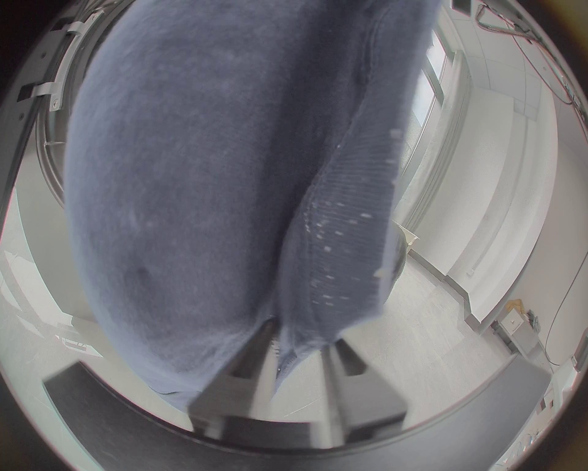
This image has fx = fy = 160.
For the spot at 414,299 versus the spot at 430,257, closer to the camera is the spot at 414,299.
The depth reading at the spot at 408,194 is 142.9 cm.
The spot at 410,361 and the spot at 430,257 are 173.9 cm apart.
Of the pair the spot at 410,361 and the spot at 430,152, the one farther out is the spot at 430,152.
